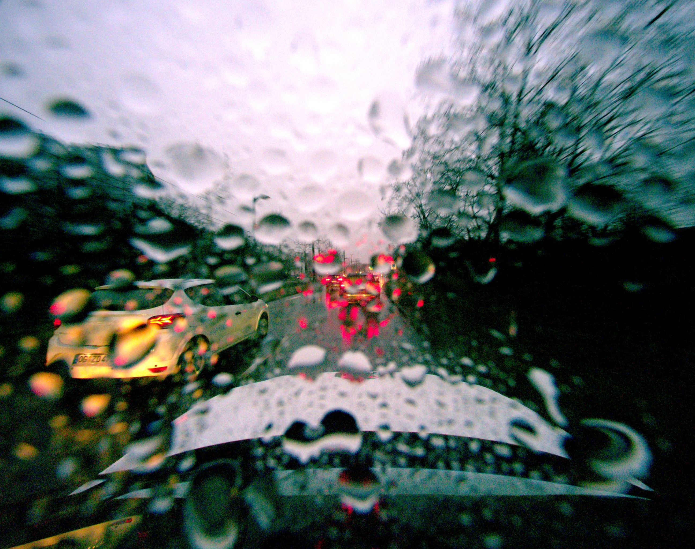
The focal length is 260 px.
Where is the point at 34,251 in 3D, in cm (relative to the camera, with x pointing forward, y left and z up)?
(2885, 3529, 237)

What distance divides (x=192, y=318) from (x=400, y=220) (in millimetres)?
17933

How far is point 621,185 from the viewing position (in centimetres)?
761

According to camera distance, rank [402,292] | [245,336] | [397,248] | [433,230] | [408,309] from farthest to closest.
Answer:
[397,248] → [433,230] → [402,292] → [408,309] → [245,336]

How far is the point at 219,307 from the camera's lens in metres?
4.50

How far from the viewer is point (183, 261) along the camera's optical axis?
41791 mm

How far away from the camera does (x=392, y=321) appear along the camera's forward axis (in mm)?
10705

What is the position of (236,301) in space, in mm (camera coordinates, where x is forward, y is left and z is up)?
(5132, 2283, -557)

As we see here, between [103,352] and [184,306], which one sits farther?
[184,306]

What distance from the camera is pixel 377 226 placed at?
77.8 feet

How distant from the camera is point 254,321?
573cm

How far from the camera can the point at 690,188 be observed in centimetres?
617

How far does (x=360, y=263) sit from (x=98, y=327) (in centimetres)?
896

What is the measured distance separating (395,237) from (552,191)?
48.2m

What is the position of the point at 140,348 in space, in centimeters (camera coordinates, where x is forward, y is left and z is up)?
(292, 238, -84)

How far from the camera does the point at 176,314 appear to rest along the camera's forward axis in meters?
3.45

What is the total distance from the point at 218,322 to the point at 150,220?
22.0m

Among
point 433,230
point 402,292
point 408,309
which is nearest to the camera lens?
point 408,309

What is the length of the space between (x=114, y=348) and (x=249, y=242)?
4082 cm

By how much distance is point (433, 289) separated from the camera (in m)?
17.0

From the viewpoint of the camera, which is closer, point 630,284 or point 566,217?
point 630,284

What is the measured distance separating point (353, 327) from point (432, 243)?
13720 millimetres
